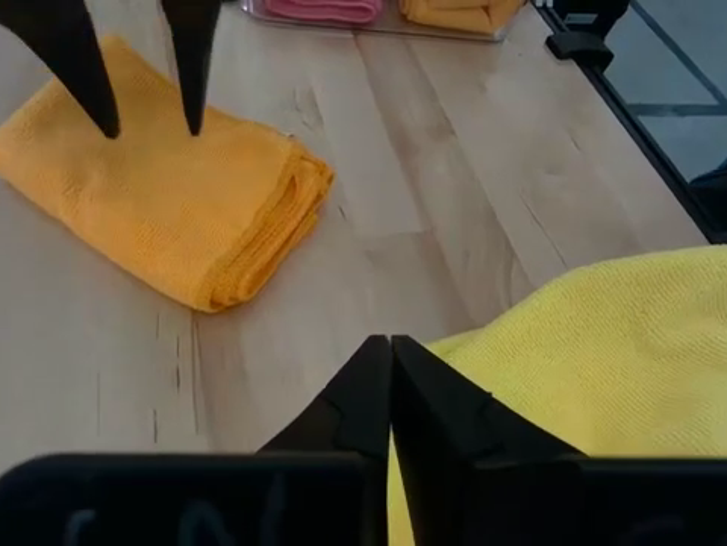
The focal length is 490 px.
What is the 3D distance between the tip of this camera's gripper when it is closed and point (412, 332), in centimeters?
14.5

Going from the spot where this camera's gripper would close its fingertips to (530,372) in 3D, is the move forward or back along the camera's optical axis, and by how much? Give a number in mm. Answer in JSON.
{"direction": "forward", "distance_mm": 109}

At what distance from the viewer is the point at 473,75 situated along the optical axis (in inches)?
15.46

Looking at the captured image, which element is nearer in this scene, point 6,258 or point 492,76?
point 6,258

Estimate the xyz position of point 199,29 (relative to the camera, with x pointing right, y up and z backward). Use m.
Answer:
(-0.068, 0.100, -0.201)

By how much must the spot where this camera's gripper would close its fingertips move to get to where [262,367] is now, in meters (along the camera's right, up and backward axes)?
(-0.055, -0.024, -0.117)

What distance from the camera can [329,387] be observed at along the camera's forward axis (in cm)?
7.8

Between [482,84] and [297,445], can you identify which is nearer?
[297,445]

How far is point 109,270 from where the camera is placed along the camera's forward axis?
23.7 centimetres

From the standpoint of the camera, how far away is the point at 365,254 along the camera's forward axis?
0.27 m

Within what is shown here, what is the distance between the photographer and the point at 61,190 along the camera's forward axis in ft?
0.78

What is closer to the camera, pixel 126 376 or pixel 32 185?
pixel 126 376

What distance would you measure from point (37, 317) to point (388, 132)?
0.763 ft

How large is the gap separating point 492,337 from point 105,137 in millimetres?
219

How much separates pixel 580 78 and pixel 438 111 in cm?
15.6

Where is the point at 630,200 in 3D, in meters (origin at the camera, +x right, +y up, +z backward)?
(0.187, 0.050, -0.345)

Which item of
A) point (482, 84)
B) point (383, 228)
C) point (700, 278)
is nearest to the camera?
point (700, 278)

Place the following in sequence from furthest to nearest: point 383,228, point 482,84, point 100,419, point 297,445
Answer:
1. point 482,84
2. point 383,228
3. point 100,419
4. point 297,445

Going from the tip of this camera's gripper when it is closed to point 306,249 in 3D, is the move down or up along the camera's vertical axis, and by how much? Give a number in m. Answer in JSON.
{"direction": "up", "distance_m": 0.033}

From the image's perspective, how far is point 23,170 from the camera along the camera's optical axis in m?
0.24

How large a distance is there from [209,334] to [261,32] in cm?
25.1

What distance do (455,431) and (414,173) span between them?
268mm

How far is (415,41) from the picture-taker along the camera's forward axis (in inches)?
15.86

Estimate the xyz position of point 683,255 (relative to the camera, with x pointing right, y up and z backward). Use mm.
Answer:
(147, 8, -226)

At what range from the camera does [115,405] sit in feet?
0.67

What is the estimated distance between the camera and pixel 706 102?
7.028ft

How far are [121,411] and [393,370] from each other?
164 mm
